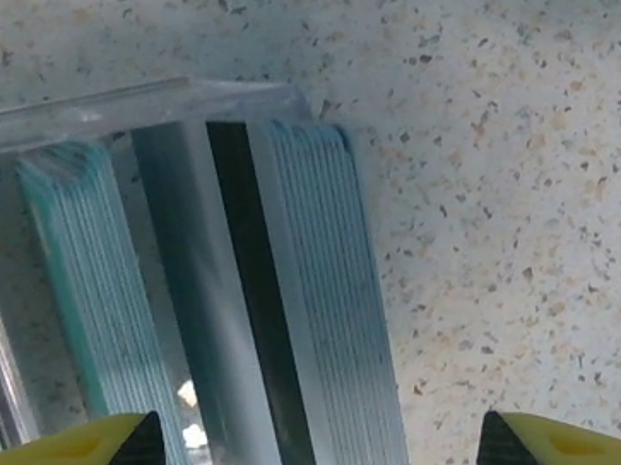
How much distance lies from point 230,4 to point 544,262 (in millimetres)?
108

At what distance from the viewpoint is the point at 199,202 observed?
129 mm

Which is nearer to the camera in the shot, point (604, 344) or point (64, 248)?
point (64, 248)

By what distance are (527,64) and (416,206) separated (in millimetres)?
46

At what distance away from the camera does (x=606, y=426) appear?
7.88 inches

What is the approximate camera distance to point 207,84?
0.161m

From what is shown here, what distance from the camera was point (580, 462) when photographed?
0.244 ft

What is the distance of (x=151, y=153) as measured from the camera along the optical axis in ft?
0.497

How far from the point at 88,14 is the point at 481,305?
12.6cm

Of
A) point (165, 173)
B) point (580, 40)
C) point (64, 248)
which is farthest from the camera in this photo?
point (580, 40)

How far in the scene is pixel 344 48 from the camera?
0.163 metres

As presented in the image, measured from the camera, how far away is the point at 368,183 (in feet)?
0.567

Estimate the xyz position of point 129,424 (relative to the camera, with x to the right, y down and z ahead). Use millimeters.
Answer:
(-23, 24, 86)

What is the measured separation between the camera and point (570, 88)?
170mm

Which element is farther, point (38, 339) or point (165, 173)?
point (38, 339)

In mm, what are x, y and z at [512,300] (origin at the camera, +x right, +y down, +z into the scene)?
(56, 18, 186)

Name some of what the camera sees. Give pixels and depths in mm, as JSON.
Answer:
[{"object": "credit cards", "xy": [319, 344], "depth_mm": 102}, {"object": "box", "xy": [19, 130], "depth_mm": 161}]
